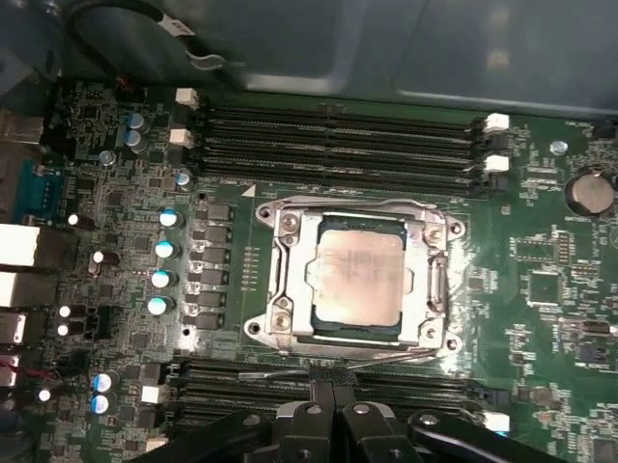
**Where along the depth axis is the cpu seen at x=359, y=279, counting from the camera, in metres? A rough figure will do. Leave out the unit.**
0.18

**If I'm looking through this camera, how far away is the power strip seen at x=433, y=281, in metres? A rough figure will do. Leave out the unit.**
not in this picture

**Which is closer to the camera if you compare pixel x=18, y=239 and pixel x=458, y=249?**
pixel x=18, y=239

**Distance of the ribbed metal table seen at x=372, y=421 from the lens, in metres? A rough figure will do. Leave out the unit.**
no ribbed metal table visible

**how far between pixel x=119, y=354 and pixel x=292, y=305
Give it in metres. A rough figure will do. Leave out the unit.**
0.09

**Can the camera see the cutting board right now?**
no

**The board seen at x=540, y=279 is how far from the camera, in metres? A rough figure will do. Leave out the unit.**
0.19

